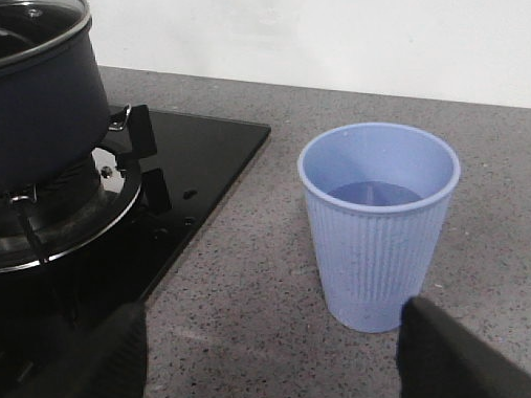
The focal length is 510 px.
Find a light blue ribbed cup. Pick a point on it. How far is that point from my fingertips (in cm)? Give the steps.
Where the fingertips would meet: pixel (281, 336), depth ≈ 11.7 cm
Light blue ribbed cup: pixel (379, 224), depth ≈ 24.4 cm
Ahead = object depth − fingertip depth = 24.4 − 11.7 = 12.7 cm
Right of the fingertips ≈ 4.8 cm
Down from the fingertips ≈ -1.9 cm
Straight-line distance = √(ahead² + right² + down²) = √(12.7² + 4.8² + (-1.9)²) = 13.7 cm
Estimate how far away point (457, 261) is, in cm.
35.5
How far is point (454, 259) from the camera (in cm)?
35.6
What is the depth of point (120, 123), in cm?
42.9
